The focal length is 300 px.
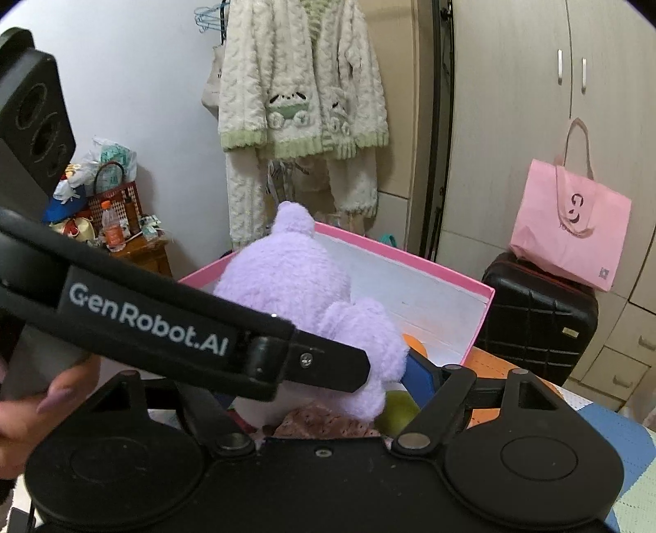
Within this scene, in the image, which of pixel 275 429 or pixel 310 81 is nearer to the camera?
pixel 275 429

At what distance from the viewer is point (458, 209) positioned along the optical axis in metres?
0.874

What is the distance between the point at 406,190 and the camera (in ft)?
3.562

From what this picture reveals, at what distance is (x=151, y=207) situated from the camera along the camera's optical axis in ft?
3.857

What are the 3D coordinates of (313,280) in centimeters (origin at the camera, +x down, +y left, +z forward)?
(-0.2, 0.4, 13.6)

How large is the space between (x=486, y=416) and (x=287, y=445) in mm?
256

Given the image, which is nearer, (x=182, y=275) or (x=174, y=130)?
(x=174, y=130)

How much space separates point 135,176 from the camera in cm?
99.9

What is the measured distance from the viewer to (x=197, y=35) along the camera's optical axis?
2.995ft

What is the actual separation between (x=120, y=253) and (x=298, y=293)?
0.969 meters

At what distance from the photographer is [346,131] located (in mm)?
912

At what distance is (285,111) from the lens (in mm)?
743

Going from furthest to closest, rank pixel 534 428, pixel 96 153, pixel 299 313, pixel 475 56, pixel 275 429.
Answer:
pixel 96 153
pixel 475 56
pixel 275 429
pixel 299 313
pixel 534 428

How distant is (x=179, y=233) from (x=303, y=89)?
36.10 inches

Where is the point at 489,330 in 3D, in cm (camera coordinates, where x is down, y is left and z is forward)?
(12.5, -45.2, 73.7)

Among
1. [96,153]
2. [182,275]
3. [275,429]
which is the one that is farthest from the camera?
[182,275]

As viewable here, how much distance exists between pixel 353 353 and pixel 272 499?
0.077m

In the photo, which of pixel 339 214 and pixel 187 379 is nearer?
pixel 187 379

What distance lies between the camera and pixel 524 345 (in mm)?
671

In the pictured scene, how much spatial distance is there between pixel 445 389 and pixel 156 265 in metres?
1.065

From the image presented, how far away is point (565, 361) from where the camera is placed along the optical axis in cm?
59.8

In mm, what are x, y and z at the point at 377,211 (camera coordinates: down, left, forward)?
(-300, -222, 1218)

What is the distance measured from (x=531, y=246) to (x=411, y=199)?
538mm
